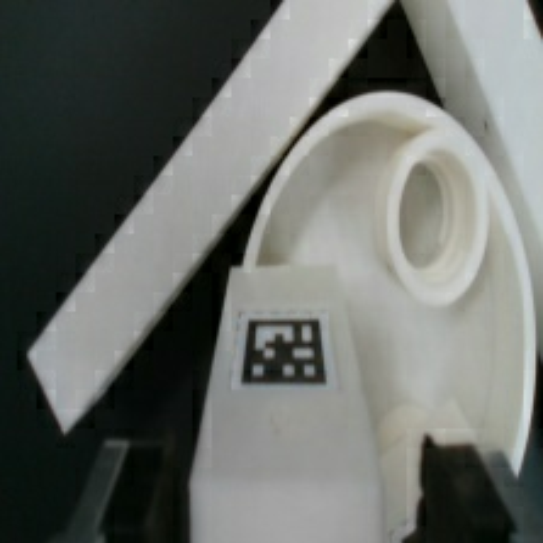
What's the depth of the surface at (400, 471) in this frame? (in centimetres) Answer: Around 12.5 cm.
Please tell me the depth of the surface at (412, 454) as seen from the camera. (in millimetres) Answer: Around 127 mm.
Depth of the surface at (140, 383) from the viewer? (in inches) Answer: Around 6.4 in.
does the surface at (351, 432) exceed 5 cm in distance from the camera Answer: Yes.
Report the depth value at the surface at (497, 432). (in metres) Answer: Around 0.136 m.
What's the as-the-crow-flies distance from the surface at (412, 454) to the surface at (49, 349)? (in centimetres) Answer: Around 12.3 cm.
